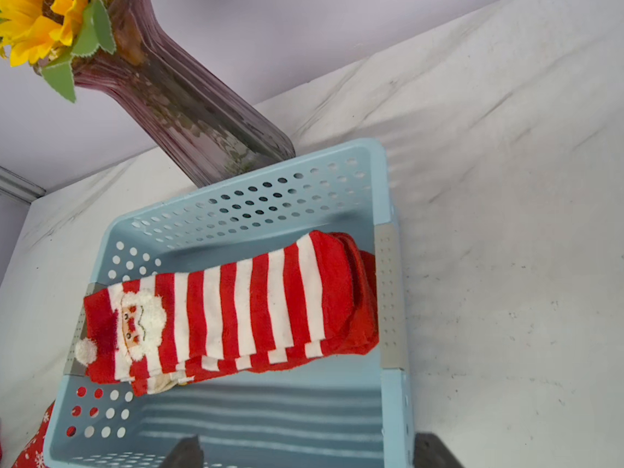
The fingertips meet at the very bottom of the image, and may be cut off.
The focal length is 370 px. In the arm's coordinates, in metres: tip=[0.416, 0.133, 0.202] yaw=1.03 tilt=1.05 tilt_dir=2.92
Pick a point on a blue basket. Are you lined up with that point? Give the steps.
Blue basket: at (304, 434)
Where the gripper would land if lowered vertically: (443, 462)
Offset right in the image ≈ -0.101 m
Offset up in the image ≈ 0.018 m
Image right, in the arm's axes = (cos(yaw), sin(yaw)) = (cos(1.03), sin(1.03)) = (0.515, 0.857)
Image up, in the arm's axes = (-sin(yaw), cos(yaw)) = (-0.857, 0.515)
Move = offset right × image right + offset up × image up = -0.101 × (0.515, 0.857) + 0.018 × (-0.857, 0.515) = (-0.067, -0.077) m
Target = tip + move = (0.416, 0.133) + (-0.067, -0.077) = (0.349, 0.056) m
Distance to move = √((-0.067)² + (-0.077)²) = 0.102 m
Lined up (within 0.02 m)? 0.102 ≥ 0.02, so no
